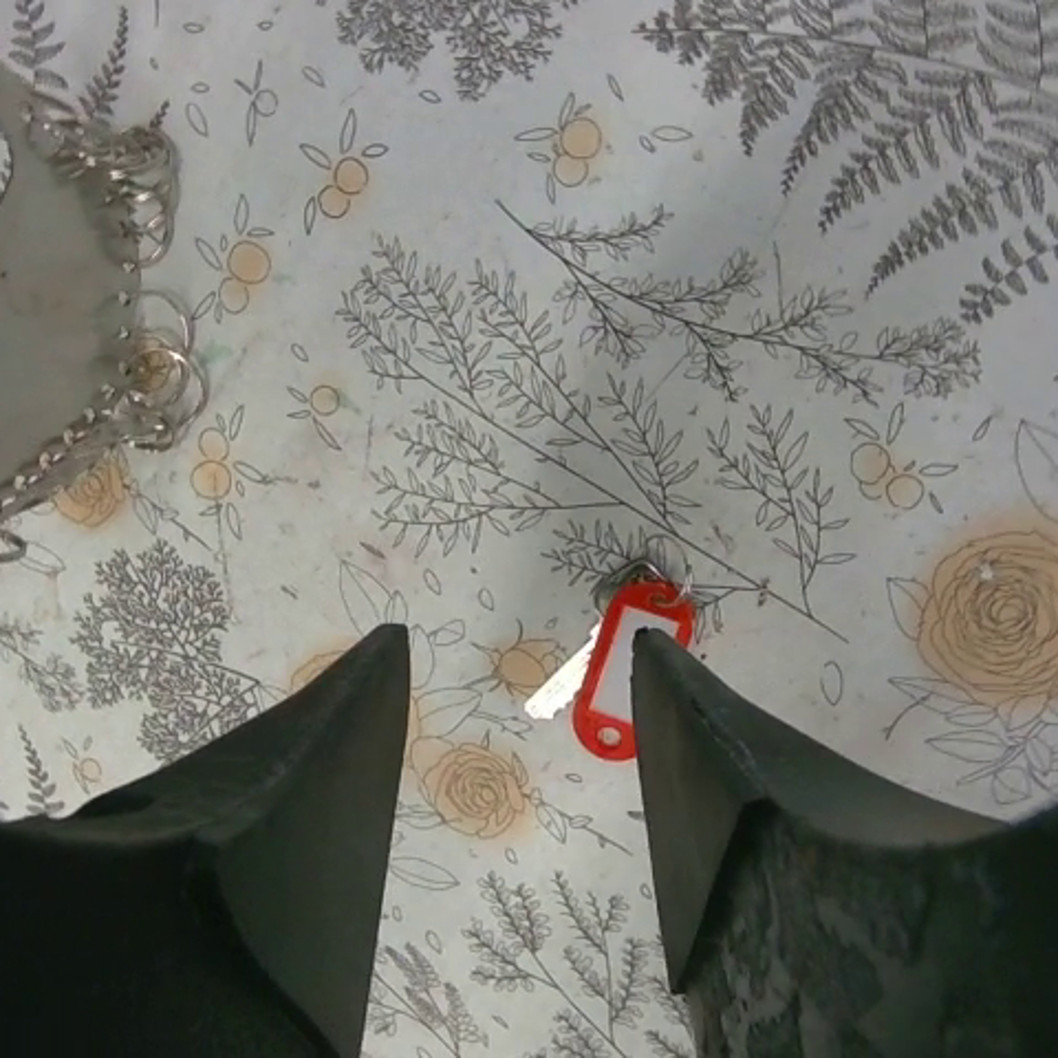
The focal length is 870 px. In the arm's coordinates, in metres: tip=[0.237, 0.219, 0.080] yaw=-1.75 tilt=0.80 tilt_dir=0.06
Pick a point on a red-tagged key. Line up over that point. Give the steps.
Red-tagged key: pixel (644, 605)
Spot straight below the gripper: (595, 582)
Error right in the image ≈ 0.013 m
Error up in the image ≈ -0.005 m
Image right, in the arm's axes = (cos(yaw), sin(yaw)) = (cos(-1.75), sin(-1.75)) = (-0.178, -0.984)
Image up, in the arm's axes = (-sin(yaw), cos(yaw)) = (0.984, -0.178)
Move = error right × image right + error up × image up = 0.013 × (-0.178, -0.984) + (-0.005) × (0.984, -0.178) = (-0.007, -0.012) m
Target = tip + move = (0.237, 0.219) + (-0.007, -0.012) = (0.230, 0.207) m
Length of the move = √((-0.007)² + (-0.012)²) = 0.014 m
Already lined up (within 0.02 m)? 0.014 < 0.02, so yes
